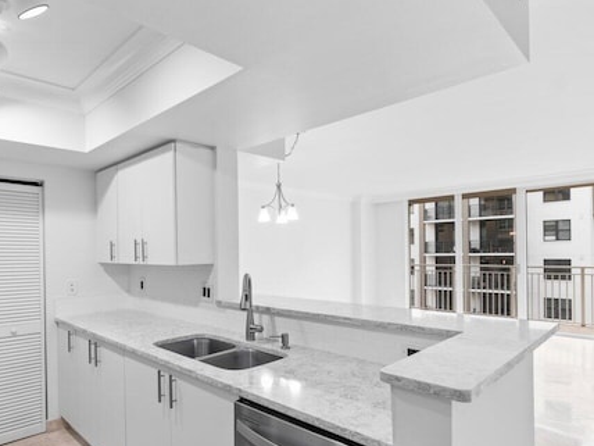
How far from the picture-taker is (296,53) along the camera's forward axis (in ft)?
5.31

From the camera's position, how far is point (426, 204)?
8.96 metres

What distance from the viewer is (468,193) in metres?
8.25

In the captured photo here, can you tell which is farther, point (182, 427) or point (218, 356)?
point (218, 356)

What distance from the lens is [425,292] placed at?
29.4 feet

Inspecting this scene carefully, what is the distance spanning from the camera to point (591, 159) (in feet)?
19.5

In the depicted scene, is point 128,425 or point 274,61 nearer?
point 274,61

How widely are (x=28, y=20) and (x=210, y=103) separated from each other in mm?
929

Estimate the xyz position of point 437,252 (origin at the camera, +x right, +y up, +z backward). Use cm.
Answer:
(281, -63, -878)

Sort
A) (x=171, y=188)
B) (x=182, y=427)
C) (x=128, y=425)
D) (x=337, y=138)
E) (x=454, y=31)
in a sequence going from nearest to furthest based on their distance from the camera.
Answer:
(x=454, y=31) < (x=182, y=427) < (x=128, y=425) < (x=171, y=188) < (x=337, y=138)

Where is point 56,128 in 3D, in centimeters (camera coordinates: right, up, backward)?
(-167, 65, -264)

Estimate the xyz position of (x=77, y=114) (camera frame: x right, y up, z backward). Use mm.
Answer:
(-1577, 773, -2747)

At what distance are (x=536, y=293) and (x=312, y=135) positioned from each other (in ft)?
19.1

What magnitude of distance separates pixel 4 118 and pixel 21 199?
2.68 ft

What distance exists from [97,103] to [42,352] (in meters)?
2.03

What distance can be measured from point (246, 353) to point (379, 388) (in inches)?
36.2

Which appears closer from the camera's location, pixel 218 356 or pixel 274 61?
pixel 274 61

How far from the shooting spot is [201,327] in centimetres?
286

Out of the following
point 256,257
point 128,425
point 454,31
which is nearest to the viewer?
point 454,31

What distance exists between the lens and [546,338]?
1696 millimetres

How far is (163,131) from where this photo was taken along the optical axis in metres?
2.42

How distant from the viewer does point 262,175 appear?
21.1 ft

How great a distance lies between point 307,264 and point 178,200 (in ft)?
17.9
